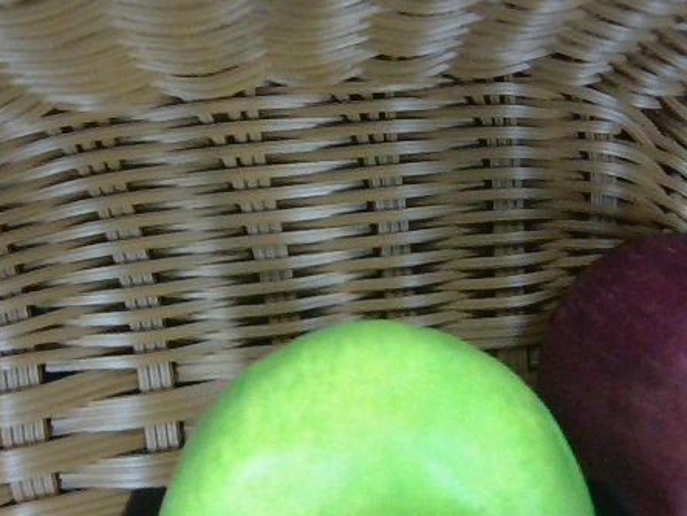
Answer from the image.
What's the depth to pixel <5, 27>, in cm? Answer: approx. 12.6 cm
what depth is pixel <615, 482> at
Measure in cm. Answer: approx. 15.7 cm
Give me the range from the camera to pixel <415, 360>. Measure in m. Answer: approx. 0.123 m
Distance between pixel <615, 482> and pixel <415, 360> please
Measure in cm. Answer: approx. 6.4 cm
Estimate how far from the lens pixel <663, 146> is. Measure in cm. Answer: approx. 20.7 cm
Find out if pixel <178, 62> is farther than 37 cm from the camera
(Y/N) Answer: N
